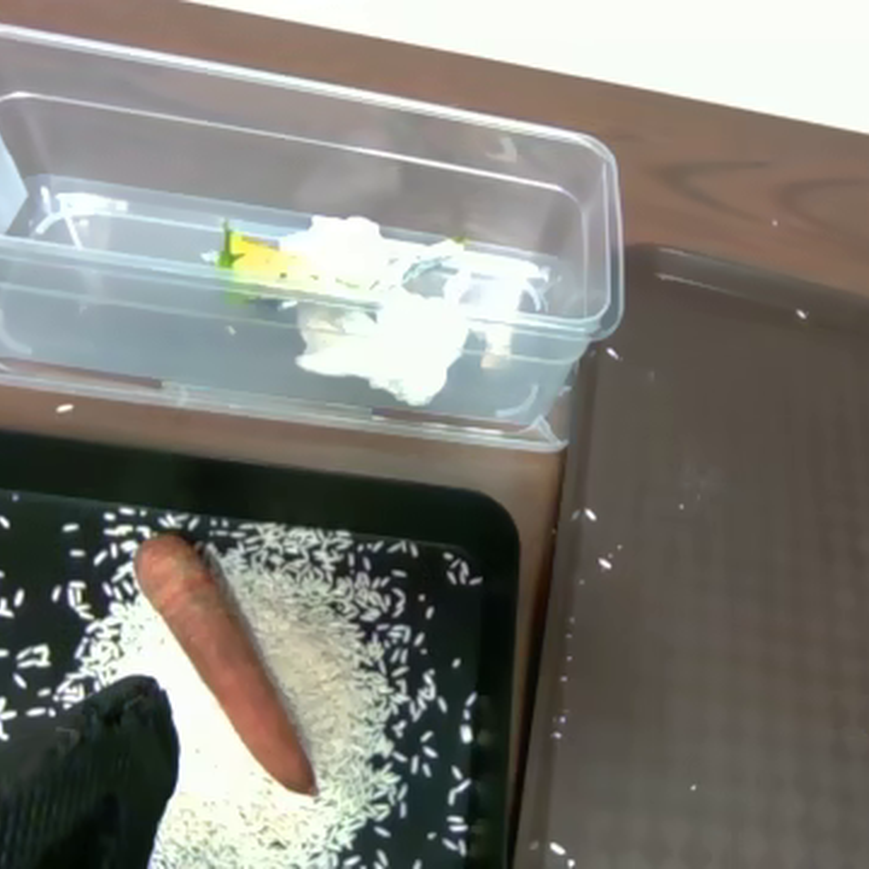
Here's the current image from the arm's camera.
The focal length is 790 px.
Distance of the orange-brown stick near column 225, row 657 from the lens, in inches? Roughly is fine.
That's 12 inches.
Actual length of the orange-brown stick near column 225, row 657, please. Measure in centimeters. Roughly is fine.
close to 12 centimeters
